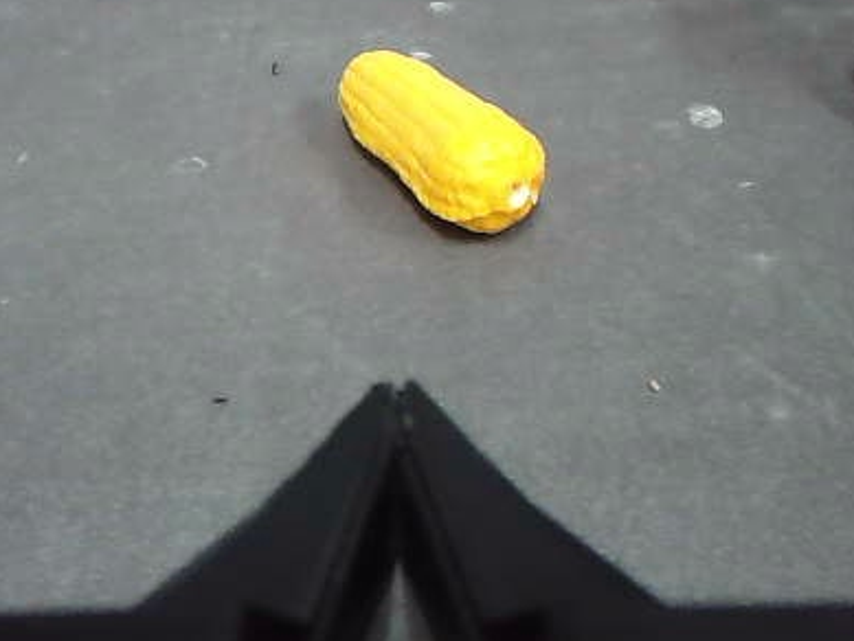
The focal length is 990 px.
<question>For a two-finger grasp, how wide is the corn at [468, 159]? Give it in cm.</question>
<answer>4.5</answer>
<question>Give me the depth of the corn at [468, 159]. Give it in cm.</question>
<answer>35.5</answer>
